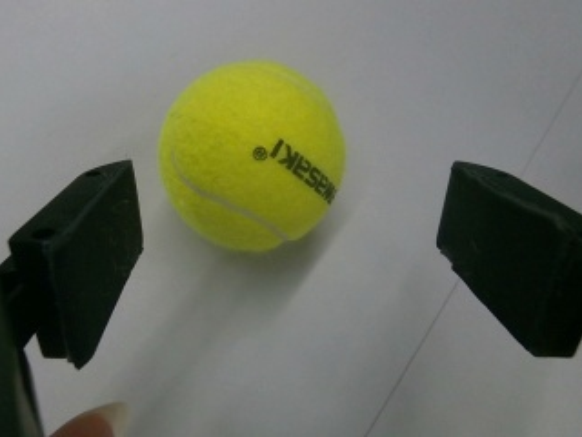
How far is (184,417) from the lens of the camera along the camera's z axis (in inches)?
5.22

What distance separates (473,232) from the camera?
0.094 metres

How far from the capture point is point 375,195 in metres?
0.187

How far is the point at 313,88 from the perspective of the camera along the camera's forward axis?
0.435 ft

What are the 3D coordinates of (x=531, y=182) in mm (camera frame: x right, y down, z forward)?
(122, -18, 208)

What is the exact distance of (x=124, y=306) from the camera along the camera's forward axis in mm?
145

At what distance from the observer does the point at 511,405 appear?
0.514 feet

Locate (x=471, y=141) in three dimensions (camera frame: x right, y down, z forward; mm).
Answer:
(95, -41, 213)

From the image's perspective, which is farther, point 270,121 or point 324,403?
point 324,403

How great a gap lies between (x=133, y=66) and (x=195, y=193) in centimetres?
11.3

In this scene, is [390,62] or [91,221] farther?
[390,62]

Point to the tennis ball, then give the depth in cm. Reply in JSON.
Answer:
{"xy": [253, 155], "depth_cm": 11.5}

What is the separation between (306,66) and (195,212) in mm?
126

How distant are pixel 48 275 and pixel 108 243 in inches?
0.73

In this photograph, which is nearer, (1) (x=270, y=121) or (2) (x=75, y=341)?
(2) (x=75, y=341)

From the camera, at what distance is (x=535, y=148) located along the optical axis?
22.0cm

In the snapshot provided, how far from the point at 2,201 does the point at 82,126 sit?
47mm

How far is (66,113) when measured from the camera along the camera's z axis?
0.177 m
